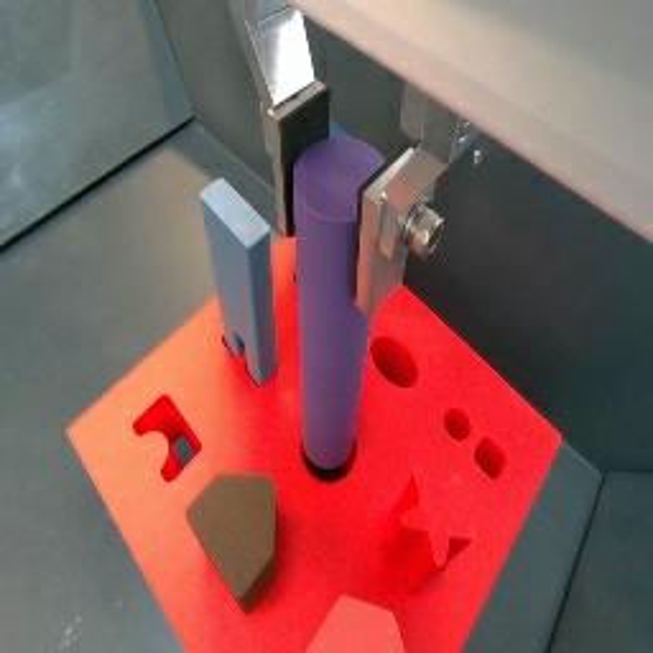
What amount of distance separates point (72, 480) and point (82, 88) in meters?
0.30

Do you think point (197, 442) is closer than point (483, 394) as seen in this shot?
Yes

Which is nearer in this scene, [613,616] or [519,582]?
[613,616]

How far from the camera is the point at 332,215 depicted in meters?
0.13

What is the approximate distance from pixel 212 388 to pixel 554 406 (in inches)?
10.41

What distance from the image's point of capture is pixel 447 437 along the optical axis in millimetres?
260

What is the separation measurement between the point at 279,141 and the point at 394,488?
0.17 meters

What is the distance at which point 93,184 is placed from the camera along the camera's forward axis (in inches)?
16.37

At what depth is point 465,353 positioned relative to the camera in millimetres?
291

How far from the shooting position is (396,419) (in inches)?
10.40

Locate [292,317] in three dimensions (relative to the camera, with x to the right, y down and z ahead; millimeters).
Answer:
(-20, -5, 296)

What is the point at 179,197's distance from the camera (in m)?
0.42

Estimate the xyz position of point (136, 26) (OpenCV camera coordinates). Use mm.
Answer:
(-202, -249, 437)

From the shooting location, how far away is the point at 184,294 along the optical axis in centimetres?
36.1

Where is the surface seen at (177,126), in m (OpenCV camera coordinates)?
(-0.166, -0.176, 0.464)

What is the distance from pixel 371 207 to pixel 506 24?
55 mm

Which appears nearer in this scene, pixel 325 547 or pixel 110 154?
pixel 325 547

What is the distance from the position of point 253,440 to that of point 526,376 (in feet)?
0.74

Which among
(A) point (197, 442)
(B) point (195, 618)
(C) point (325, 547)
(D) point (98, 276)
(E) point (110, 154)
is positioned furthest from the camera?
(E) point (110, 154)

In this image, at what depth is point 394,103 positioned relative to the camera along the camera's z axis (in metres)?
0.32

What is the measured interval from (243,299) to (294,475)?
0.288 feet

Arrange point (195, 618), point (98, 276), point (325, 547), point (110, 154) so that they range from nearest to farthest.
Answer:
point (195, 618) → point (325, 547) → point (98, 276) → point (110, 154)

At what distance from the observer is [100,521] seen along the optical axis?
0.27m
